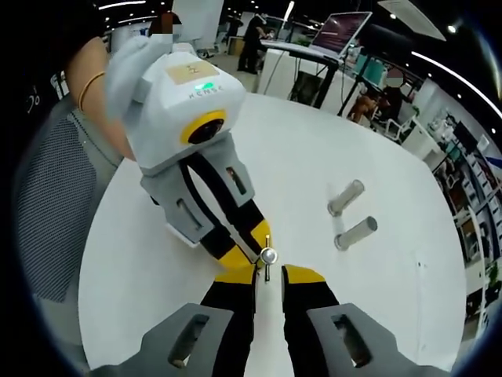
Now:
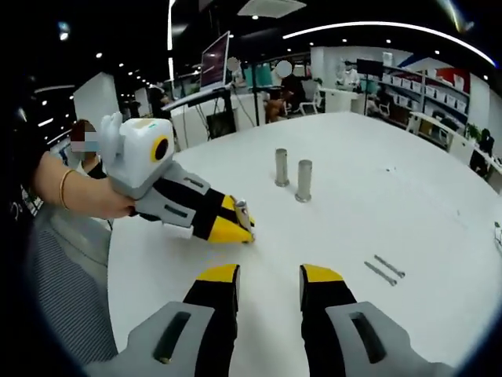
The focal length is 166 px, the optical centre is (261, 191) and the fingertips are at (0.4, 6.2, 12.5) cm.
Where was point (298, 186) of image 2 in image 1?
[347, 232]
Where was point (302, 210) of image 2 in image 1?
[333, 258]
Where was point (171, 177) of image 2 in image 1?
[212, 156]
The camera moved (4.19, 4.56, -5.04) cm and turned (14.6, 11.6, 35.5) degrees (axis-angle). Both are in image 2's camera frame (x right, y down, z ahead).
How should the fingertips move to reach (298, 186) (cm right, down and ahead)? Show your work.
Match in image 1: (347, 232)
Lens distortion: noticeable, but triangulation still works here
Without the rotation = (347, 232) rotated by (-14.6, -11.6, -35.5) degrees = (333, 224)
Disparity in y = 224 - 186 = 38 px
Pixels from centre = 224 - 191 = 33 px
Depth = (focal length * move down - pixels from centre * move ahead) / disparity = (166 * 4.56 - 33 * (-5.04)) / 38 = (756.96 - (-166.32)) / 38 = 923.28 / 38 = 24.3 cm
Right of the camera ~ 5.5 cm
Down from the camera ~ -0.9 cm
From the fingertips = (right, down, depth) - fingertips = (5.5, -0.9, 24.3) - (0.4, 6.2, 12.5) = (5.1, -7.1, 11.8) cm
Between the fingers? no
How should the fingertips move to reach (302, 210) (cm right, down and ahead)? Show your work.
Match in image 1: (333, 258)
Lens distortion: noticeable, but triangulation still works here
Without the rotation = (333, 258) rotated by (-14.6, -11.6, -35.5) degrees = (340, 254)
Disparity in y = 254 - 210 = 44 px
Pixels from centre = 254 - 191 = 63 px
Depth = (focal length * move down - pixels from centre * move ahead) / disparity = (166 * 4.56 - 63 * (-5.04)) / 44 = (756.96 - (-317.52)) / 44 = 1074.48 / 44 = 24.4 cm
Right of the camera ~ 6.2 cm
Down from the camera ~ 2.9 cm
From the fingertips = (right, down, depth) - fingertips = (6.2, 2.9, 24.4) - (0.4, 6.2, 12.5) = (5.8, -3.3, 11.9) cm
Between the fingers? no
